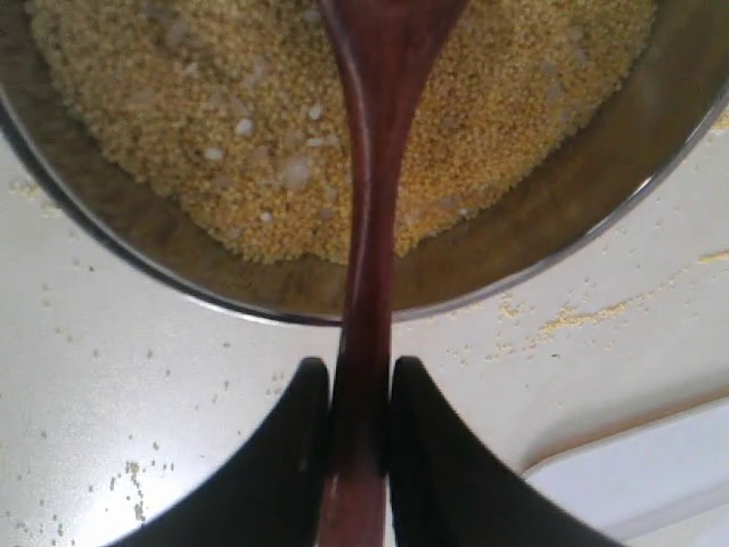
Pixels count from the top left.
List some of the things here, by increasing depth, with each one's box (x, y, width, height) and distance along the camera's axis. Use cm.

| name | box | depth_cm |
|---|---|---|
| brown bowl | [0, 0, 729, 325] | 12.5 |
| white plastic object | [524, 399, 205, 142] | 42.7 |

